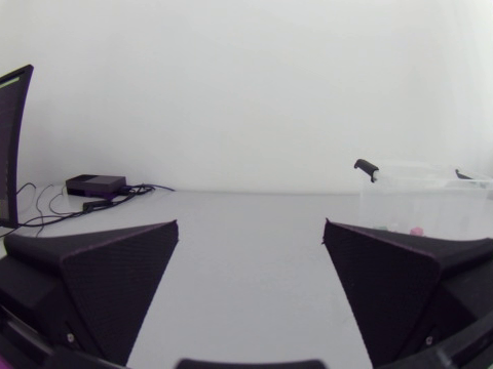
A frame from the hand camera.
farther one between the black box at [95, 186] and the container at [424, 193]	The black box
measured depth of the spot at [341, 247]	8.9 centimeters
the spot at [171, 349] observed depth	21.5 centimeters
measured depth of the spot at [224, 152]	78.5 centimeters
